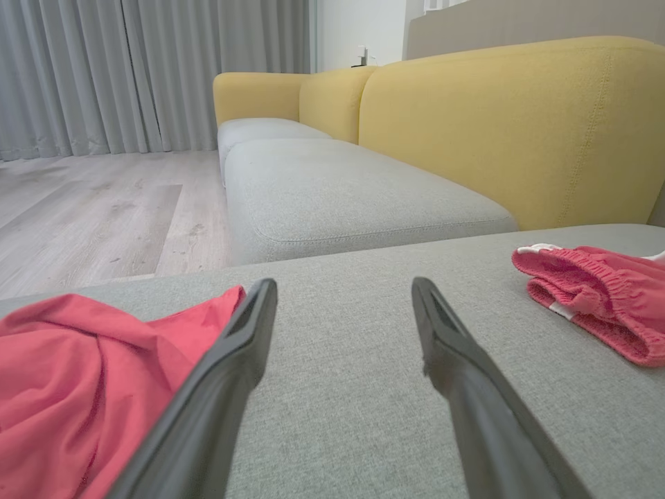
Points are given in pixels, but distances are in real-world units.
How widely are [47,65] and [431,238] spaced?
11.871ft

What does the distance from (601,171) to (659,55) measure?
0.770ft

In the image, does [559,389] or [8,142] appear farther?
[8,142]

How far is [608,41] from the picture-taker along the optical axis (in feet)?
1.99

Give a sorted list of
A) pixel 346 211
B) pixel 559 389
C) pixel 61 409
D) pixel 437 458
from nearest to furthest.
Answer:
pixel 61 409, pixel 437 458, pixel 559 389, pixel 346 211

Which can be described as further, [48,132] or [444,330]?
[48,132]

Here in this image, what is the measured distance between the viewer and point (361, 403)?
0.20 m

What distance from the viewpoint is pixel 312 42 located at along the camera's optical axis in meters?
3.23

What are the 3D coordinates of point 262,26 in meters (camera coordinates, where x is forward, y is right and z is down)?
(3.138, -0.635, -2.027)

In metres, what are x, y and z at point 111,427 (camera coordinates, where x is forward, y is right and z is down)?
(0.147, -0.098, 0.079)

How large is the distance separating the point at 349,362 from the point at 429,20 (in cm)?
173.9

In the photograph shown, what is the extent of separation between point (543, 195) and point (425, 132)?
48.2 centimetres

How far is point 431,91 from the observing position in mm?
1030

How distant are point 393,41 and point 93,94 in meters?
2.63

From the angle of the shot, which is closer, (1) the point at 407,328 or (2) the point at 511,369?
(2) the point at 511,369

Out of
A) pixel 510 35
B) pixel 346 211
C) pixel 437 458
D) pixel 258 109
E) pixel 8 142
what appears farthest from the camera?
pixel 8 142

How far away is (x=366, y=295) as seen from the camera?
30.6cm

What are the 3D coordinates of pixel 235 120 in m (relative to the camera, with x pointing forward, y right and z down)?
(2.368, -0.662, -0.880)

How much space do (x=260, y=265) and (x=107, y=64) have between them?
3.45m

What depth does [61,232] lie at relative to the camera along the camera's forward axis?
4.690ft

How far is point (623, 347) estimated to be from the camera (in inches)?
9.00

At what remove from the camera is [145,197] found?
1881 millimetres

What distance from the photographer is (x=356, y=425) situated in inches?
7.25
